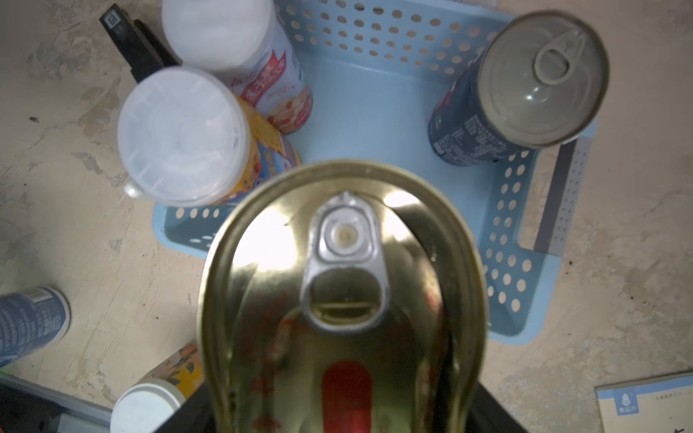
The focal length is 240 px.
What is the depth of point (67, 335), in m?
0.29
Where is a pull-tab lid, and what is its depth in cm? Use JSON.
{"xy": [545, 68], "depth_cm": 14.8}
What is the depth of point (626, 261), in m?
0.25
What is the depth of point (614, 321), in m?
0.25
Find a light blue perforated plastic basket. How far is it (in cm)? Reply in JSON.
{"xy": [383, 53], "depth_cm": 23.5}
